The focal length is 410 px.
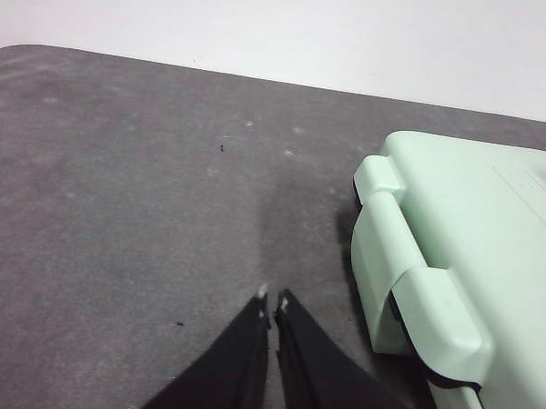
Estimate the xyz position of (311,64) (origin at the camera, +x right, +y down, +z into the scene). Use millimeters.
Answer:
(64, -231, 685)

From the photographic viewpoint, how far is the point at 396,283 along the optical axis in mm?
222

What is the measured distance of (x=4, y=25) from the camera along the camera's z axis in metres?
0.641

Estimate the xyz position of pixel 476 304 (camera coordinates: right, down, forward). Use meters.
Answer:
(0.092, 0.045, 0.188)

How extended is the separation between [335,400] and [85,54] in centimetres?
72.2

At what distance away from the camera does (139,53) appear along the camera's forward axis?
0.670 metres

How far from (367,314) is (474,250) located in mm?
83

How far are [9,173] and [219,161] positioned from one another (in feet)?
0.615

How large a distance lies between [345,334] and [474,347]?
0.105 metres

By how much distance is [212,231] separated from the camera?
33.4cm

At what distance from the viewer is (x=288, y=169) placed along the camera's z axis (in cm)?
44.2

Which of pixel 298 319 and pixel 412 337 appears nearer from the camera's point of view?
pixel 298 319

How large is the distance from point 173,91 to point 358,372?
564 mm

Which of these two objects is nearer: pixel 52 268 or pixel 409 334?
pixel 409 334

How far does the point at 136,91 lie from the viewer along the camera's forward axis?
22.14 inches

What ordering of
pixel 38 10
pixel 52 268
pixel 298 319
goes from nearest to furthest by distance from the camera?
pixel 298 319 → pixel 52 268 → pixel 38 10

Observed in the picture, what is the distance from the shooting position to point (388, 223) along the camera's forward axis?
254 mm

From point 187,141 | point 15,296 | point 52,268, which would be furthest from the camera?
point 187,141

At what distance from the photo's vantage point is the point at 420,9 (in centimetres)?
63.6

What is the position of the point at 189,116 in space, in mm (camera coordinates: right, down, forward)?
(-104, -110, 518)

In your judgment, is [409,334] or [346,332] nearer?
[409,334]

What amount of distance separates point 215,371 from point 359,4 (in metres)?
0.661

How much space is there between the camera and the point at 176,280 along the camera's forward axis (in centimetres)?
28.4
